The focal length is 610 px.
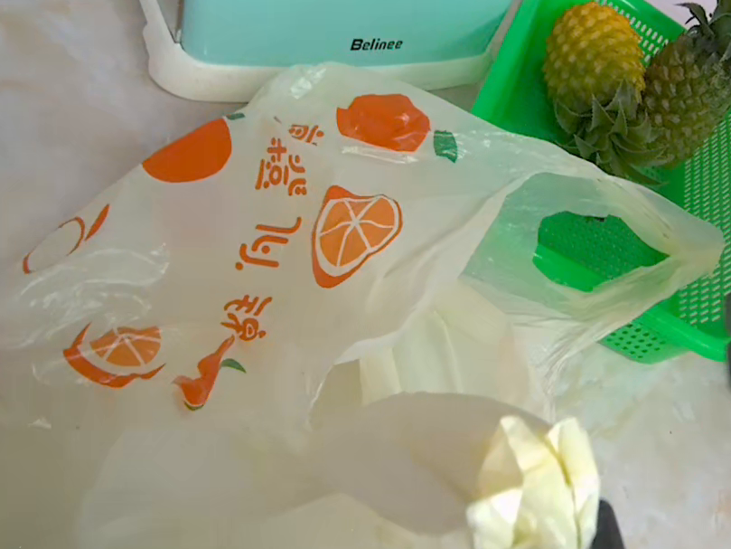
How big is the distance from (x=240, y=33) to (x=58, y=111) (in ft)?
0.380

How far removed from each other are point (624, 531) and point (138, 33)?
0.472 meters

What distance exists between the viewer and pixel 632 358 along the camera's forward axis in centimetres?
45.9

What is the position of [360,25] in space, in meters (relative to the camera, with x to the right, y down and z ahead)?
(-0.002, -0.169, 0.447)

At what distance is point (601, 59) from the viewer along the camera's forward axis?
1.680 ft

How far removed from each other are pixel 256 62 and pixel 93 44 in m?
0.108

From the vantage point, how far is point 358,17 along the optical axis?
1.445 ft

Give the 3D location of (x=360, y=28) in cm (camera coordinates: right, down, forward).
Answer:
(-0.2, -16.8, 45.0)

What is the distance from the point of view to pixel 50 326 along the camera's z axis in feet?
1.196

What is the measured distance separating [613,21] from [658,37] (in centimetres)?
9.3

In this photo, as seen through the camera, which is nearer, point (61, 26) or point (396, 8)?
point (396, 8)

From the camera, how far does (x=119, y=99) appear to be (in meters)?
0.460

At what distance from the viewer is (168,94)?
1.547ft

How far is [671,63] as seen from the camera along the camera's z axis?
0.524m

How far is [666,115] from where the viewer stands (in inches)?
21.32

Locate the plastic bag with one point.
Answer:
(253, 261)
